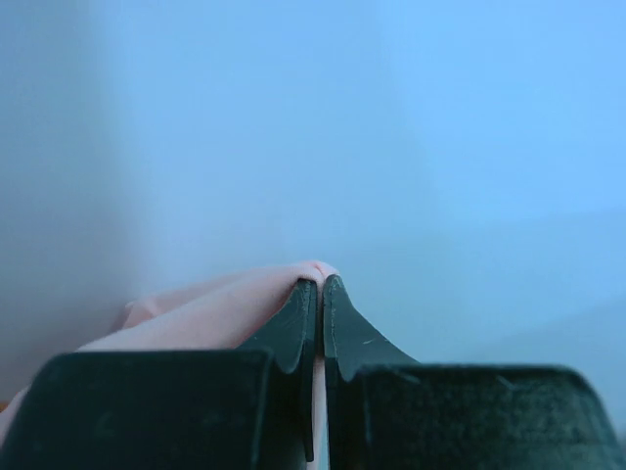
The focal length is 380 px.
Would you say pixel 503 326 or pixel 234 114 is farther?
pixel 503 326

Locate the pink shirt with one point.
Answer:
[205, 313]

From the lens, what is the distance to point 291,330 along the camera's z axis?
0.299 feet

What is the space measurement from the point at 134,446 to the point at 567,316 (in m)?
0.639

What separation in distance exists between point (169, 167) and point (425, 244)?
0.267 m

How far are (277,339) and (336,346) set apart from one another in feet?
0.045

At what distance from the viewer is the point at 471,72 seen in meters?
0.325

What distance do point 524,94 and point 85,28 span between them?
357mm

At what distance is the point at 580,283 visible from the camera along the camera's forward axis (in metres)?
0.509

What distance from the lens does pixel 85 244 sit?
0.331 meters

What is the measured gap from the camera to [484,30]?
308mm

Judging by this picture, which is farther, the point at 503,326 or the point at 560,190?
the point at 503,326

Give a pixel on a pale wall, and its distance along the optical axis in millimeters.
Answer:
[440, 147], 356 millimeters

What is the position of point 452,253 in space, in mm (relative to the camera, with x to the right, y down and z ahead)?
(151, 20, 429)

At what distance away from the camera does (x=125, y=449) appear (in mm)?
29

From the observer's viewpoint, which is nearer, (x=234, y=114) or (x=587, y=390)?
(x=587, y=390)

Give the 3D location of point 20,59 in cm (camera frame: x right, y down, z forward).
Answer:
(-20.0, -11.8, 25.3)

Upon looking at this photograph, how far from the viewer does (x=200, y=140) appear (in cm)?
30.5

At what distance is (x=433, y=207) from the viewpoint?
1.282ft
